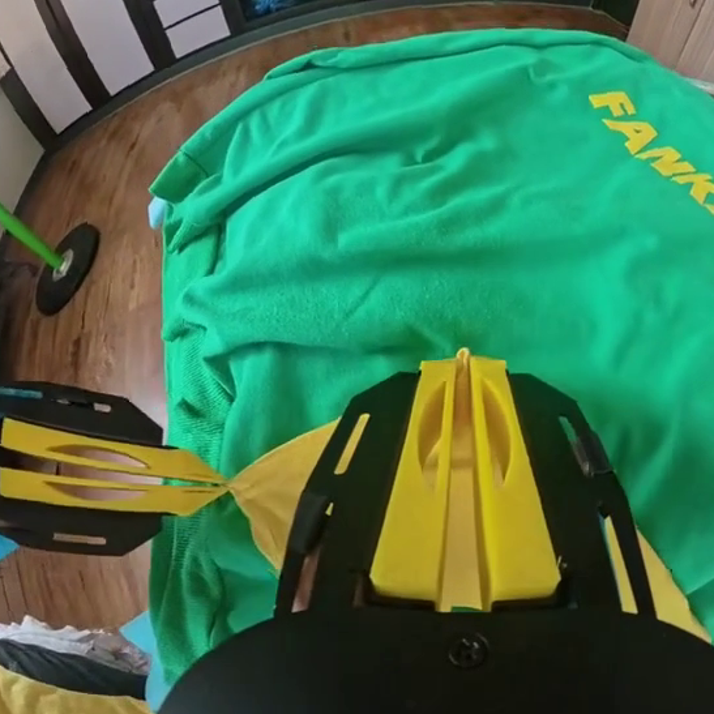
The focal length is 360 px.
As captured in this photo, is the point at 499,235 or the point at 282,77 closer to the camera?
the point at 499,235

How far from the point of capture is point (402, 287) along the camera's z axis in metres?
0.214

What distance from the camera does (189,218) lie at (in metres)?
0.303

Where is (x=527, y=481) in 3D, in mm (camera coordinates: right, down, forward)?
(36, 27, 69)

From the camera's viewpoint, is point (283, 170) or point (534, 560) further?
point (283, 170)

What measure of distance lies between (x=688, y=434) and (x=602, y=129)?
0.288m

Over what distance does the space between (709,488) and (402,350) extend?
0.186 metres

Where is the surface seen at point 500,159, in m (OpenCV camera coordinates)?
(0.103, -0.157, 0.247)

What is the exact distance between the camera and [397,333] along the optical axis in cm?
21.1

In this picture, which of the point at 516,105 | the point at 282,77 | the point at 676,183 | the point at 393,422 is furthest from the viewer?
the point at 282,77

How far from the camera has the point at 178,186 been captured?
1.126 feet

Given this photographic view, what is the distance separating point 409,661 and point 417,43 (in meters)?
0.451

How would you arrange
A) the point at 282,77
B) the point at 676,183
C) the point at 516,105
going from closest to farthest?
the point at 676,183, the point at 516,105, the point at 282,77

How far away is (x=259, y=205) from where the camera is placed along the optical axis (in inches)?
10.46

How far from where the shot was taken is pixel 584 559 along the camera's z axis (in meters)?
0.052

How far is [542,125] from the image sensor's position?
0.836 feet

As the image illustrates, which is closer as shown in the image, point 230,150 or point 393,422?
point 393,422

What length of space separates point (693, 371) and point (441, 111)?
10.75 inches

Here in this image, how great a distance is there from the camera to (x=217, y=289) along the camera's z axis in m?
0.236

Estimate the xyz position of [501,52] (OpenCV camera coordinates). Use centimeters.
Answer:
(12.0, -30.9, 27.4)

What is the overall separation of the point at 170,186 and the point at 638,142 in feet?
1.514

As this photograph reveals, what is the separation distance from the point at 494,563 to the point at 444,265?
181 mm

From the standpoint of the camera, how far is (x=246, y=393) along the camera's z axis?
22.3 cm
